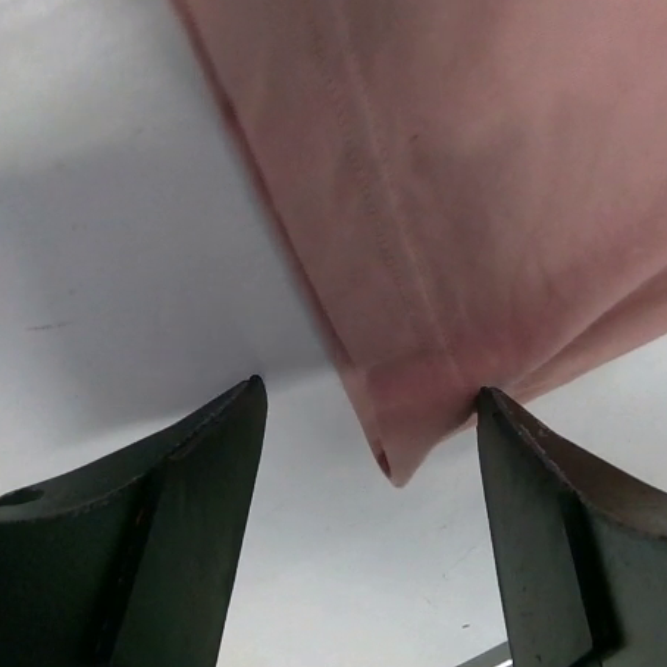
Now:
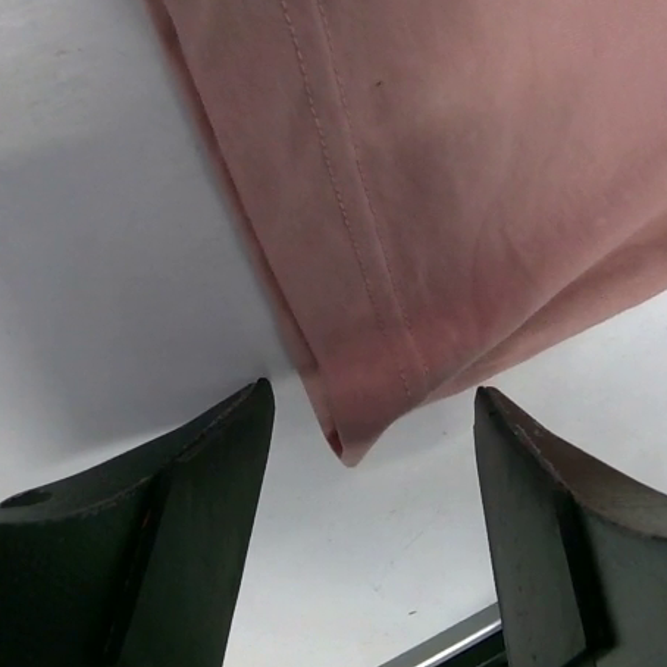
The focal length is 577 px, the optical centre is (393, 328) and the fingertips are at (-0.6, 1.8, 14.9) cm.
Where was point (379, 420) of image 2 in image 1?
[425, 442]
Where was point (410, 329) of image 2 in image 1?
[453, 356]
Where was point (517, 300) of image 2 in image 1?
[556, 326]
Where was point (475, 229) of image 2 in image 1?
[511, 263]
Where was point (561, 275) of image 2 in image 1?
[600, 302]
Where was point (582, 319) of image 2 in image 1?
[624, 342]
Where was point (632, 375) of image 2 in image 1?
out of view
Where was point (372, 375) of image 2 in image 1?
[417, 399]
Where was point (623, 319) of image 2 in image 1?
out of view
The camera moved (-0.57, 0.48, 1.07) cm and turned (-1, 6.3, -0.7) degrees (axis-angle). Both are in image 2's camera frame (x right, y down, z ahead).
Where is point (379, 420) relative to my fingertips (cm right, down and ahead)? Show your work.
Match in image 1: (425, 442)
Lens distortion: small
Corrected for the turn = (425, 442) rotated by (1, -6.3, 0.7) degrees = (360, 432)
Parallax in x = 360 − 379 = -19 px
Pixels from centre = 360 − 393 = -33 px
Depth = (focal length × move right − pixels from centre × move ahead) / parallax = (577 × (-0.57) − (-33) × 1.07) / (-19) = (-328.89 − (-35.31)) / (-19) = -293.58 / (-19) = 15.5 cm
Right of the camera = (x − centre x) × depth / focal length = (379 − 393) × 15.5 / 577 = -0.4 cm
Down from the camera = (y − centre y) × depth / focal length = (420 − 328) × 15.5 / 577 = 2.5 cm
From the fingertips = (right, down, depth) − fingertips = (-0.4, 2.5, 15.5) − (-0.6, 1.8, 14.9) = (0.2, 0.7, 0.6) cm
Is that point where the fingertips would close? yes
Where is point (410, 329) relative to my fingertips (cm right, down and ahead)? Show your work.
Match in image 1: (453, 356)
Lens distortion: small
Corrected for the turn = (453, 356) rotated by (1, -6.3, 0.7) degrees = (389, 346)
Parallax in x = 389 − 410 = -21 px
Pixels from centre = 389 − 393 = -4 px
Depth = (focal length × move right − pixels from centre × move ahead) / parallax = (577 × (-0.57) − (-4) × 1.07) / (-21) = (-328.89 − (-4.28)) / (-21) = -324.61 / (-21) = 15.5 cm
Right of the camera = (x − centre x) × depth / focal length = (410 − 393) × 15.5 / 577 = 0.5 cm
Down from the camera = (y − centre y) × depth / focal length = (329 − 328) × 15.5 / 577 = 0.0 cm
From the fingertips = (right, down, depth) − fingertips = (0.5, 0.0, 15.5) − (-0.6, 1.8, 14.9) = (1.1, -1.8, 0.6) cm
Is that point where the fingertips would close? no
